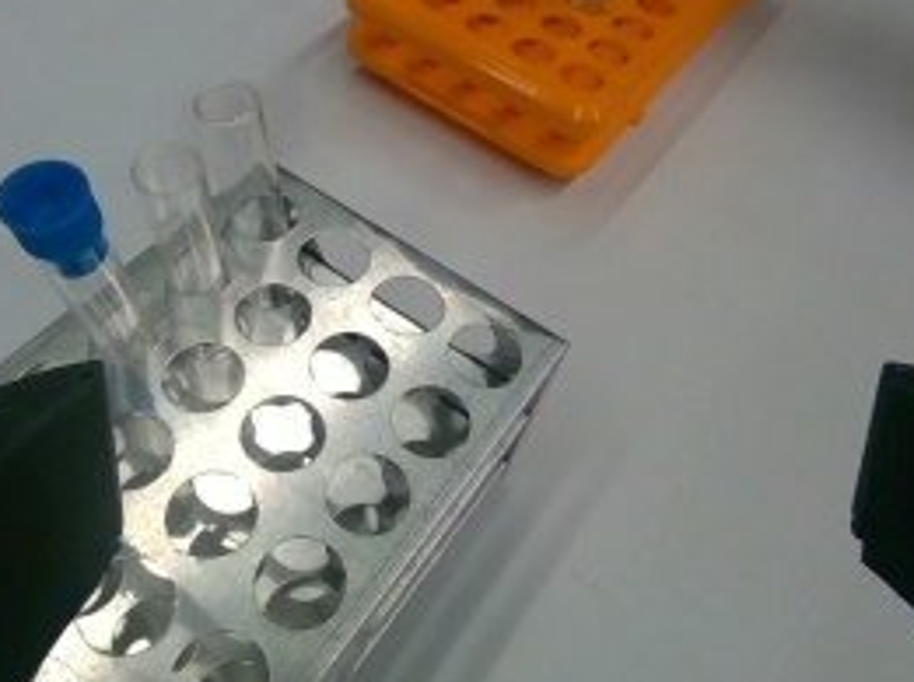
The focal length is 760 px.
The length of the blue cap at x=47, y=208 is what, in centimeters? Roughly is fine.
2 centimeters.
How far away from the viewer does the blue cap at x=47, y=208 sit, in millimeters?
134 millimeters.
